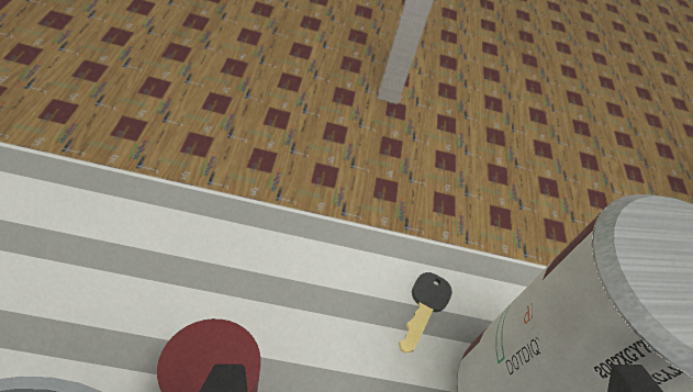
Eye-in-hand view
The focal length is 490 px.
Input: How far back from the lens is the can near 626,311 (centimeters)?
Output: 12.5 cm from the camera.
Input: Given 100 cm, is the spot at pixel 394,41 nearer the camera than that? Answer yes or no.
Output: No.
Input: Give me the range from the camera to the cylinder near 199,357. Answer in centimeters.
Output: Its depth is about 18.9 cm.
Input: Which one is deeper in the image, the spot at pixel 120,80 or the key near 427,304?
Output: The spot at pixel 120,80 is deeper.
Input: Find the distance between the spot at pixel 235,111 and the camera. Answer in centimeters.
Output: Its depth is about 152.4 cm.
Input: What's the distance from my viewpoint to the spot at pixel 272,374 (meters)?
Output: Depth: 0.216 m.
